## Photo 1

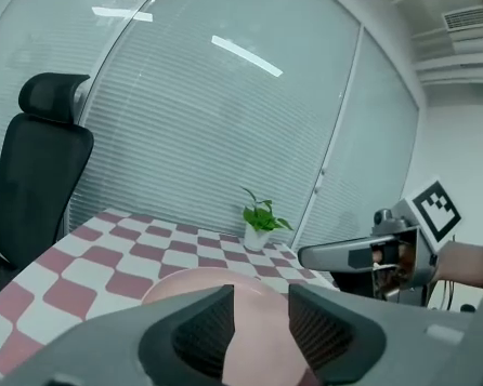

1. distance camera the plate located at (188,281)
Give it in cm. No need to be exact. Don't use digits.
twenty-eight centimetres
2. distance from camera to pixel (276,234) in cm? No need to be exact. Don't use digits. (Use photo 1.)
eighty-one centimetres
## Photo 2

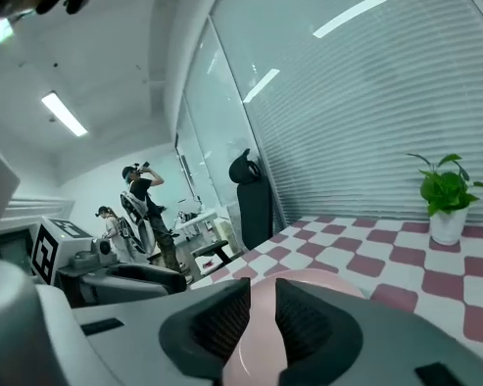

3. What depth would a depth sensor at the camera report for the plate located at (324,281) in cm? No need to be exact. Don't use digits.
twenty-two centimetres
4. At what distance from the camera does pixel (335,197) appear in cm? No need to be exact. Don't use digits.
fifty-seven centimetres
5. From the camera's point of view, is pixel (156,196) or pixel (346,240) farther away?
pixel (156,196)
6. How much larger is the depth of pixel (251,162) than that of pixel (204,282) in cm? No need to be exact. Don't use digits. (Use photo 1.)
forty-two centimetres
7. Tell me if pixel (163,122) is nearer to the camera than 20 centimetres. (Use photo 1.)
no
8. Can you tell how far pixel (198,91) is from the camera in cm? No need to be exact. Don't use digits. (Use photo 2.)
one hundred thirty-eight centimetres
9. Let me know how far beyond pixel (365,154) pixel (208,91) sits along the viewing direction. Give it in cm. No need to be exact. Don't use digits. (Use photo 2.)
seventy-nine centimetres
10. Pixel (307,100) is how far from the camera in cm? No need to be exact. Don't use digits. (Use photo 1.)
seventy-three centimetres
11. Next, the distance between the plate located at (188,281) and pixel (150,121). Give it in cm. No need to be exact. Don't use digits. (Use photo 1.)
fifty-nine centimetres
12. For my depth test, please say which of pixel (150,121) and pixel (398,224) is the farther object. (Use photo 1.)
pixel (150,121)
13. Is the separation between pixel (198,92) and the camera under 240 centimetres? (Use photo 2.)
yes
